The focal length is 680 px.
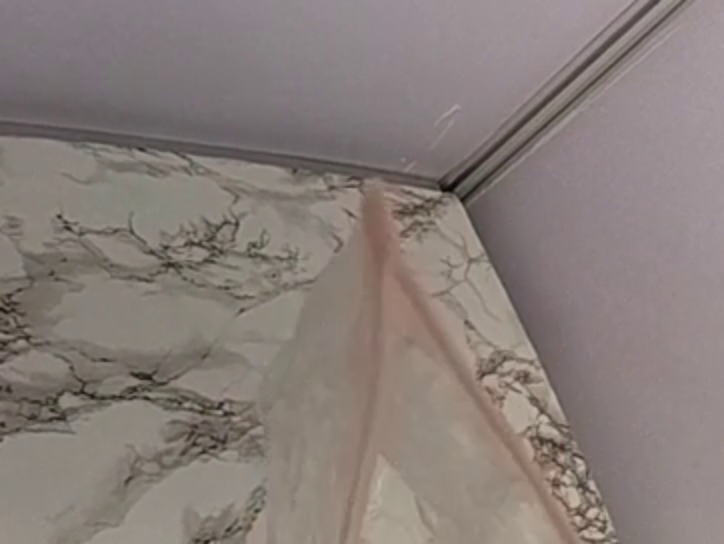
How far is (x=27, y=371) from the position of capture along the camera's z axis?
0.346m

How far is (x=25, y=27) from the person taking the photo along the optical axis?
38.9 cm

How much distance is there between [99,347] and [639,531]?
55.1 centimetres

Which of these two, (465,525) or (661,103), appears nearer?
(465,525)

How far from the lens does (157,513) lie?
1.143ft

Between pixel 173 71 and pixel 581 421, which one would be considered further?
pixel 581 421

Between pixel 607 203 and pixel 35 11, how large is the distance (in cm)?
56.0

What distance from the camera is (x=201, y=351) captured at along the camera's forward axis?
43.2 centimetres

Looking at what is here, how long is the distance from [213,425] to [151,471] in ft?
0.183

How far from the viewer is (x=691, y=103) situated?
0.609 metres

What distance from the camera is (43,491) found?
0.314 meters

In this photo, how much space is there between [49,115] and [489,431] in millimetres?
441

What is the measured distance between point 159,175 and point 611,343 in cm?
46.9

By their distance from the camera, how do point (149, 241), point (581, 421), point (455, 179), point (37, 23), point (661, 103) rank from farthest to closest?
1. point (455, 179)
2. point (581, 421)
3. point (661, 103)
4. point (149, 241)
5. point (37, 23)

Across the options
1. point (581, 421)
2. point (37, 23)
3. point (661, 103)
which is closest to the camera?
point (37, 23)

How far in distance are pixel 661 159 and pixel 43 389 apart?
1.930 feet

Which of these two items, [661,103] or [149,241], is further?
[661,103]

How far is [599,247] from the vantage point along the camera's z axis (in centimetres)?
68.1

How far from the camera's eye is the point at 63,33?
16.09 inches

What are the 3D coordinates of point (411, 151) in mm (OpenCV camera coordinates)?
(53, -128, 711)

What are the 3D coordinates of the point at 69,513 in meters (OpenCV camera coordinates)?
(-0.153, 0.127, 0.316)

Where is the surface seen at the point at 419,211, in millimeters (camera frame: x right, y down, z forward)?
(59, -63, 697)

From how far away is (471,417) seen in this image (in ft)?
1.835
